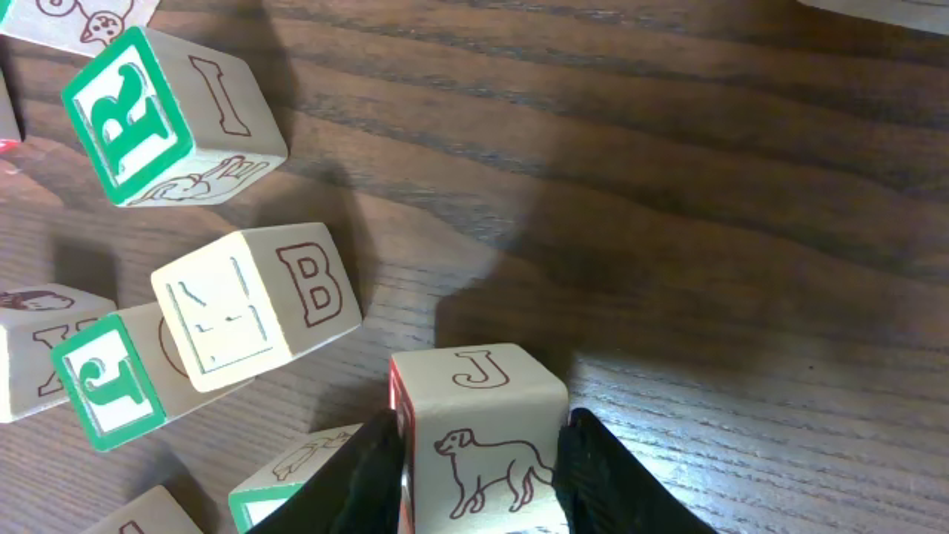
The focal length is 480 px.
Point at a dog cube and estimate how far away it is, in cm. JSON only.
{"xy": [163, 98], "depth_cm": 10.1}
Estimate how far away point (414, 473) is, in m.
0.08
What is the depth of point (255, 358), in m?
0.10
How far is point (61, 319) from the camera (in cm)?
14.0
